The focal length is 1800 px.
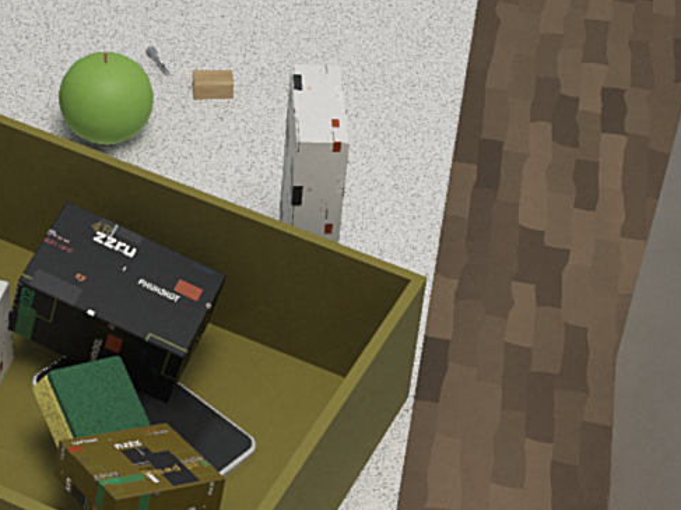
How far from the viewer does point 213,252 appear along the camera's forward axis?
50.64 inches

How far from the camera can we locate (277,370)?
130.5 centimetres

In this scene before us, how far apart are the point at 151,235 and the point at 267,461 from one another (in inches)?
7.46

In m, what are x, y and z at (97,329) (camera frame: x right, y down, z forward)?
(-0.165, 0.050, 1.223)

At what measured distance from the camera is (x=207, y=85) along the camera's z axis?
5.002 ft

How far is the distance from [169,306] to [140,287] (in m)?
0.024

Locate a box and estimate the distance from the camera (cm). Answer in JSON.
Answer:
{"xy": [139, 478], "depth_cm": 113.0}

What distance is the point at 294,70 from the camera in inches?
50.43

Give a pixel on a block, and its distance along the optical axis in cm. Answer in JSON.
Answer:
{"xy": [213, 84], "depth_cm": 152.4}

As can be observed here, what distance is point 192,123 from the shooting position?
4.955 ft

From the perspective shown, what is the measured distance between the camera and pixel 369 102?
61.07 inches

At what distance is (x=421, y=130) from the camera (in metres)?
1.529

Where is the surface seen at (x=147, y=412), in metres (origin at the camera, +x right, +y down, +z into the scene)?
(-0.134, 0.110, 1.254)

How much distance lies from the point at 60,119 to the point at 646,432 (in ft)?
2.980

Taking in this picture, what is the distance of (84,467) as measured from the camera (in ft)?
3.711
